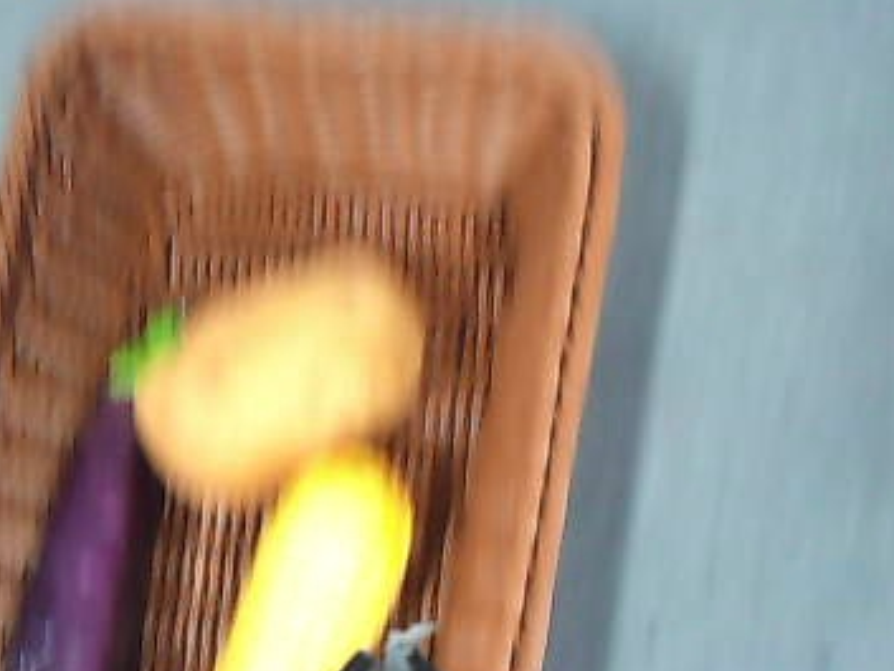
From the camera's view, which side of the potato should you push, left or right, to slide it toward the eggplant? Right.
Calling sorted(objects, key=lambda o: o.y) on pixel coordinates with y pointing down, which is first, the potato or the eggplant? The potato.
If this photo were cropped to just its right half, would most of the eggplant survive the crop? No.
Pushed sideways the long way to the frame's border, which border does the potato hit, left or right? Right.
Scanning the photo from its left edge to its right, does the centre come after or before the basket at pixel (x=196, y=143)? After.
